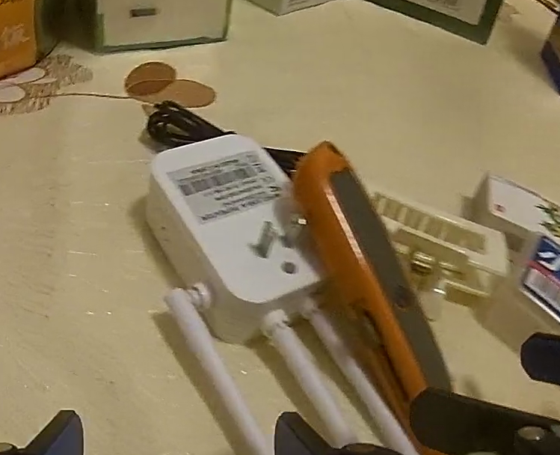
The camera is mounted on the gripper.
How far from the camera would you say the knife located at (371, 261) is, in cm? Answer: About 21.0 centimetres
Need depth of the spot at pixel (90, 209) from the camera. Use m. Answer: About 0.259 metres
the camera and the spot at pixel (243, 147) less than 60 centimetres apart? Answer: Yes
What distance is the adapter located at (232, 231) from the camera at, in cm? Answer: About 22.5 centimetres
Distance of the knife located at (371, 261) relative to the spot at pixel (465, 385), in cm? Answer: About 8.0 centimetres
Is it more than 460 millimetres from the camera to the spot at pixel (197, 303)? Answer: No
